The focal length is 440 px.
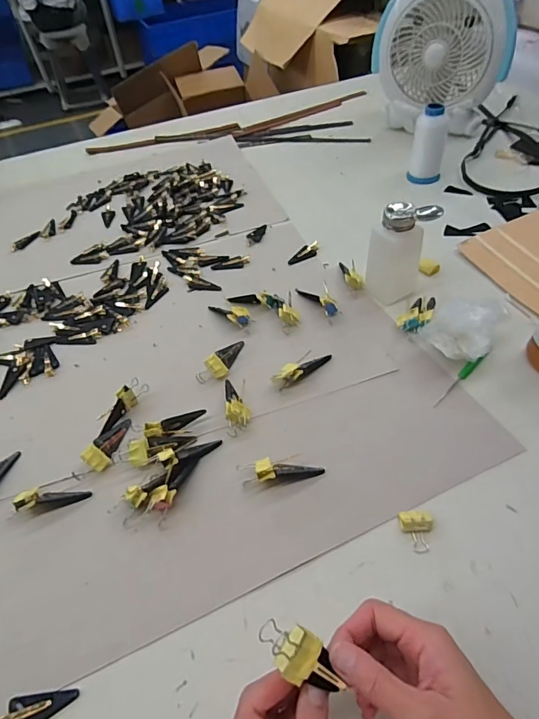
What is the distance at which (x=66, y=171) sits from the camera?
95.0 centimetres

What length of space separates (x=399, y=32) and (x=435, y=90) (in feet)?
0.420

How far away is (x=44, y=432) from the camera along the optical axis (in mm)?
519

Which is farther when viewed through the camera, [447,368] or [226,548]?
[447,368]

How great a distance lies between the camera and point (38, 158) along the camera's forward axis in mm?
996

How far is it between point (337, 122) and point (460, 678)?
1.081m

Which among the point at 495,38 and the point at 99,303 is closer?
the point at 99,303

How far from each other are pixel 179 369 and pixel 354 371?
0.219 m

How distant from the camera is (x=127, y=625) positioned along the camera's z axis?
0.370m

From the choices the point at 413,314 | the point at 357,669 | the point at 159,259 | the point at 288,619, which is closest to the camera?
the point at 357,669

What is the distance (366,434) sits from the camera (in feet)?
1.547

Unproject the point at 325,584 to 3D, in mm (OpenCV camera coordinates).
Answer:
(47, 190, 374)

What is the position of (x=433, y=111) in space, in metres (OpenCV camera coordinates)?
(0.276, -0.419, 0.746)

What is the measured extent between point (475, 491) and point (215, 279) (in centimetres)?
45.2

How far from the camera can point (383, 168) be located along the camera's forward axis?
33.55 inches

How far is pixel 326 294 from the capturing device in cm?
59.3

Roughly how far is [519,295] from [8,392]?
2.227ft

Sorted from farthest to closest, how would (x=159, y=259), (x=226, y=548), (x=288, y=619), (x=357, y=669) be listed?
1. (x=159, y=259)
2. (x=226, y=548)
3. (x=288, y=619)
4. (x=357, y=669)

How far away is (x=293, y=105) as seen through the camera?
3.637 ft

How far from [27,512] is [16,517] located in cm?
1.2

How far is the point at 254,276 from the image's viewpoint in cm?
67.1

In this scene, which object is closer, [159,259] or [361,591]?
[361,591]

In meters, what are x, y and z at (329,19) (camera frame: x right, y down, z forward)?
(0.178, -1.006, 1.311)
